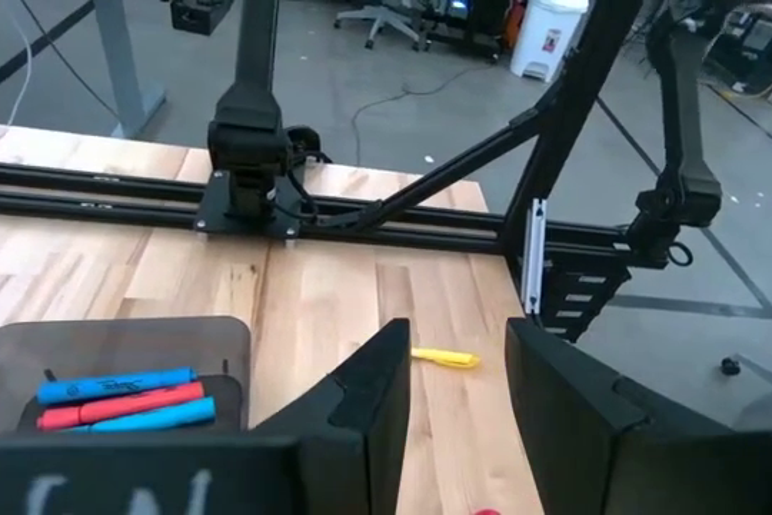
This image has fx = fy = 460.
- From the camera's view, which side of the yellow marker at <459, 359> should you push, left or right, to slide it toward the blue marker at <59, 392>?
- right
- Suppose someone nudged the blue marker at <59, 392> closer to the gripper. In the camera's view, would it shift right or left?
- right
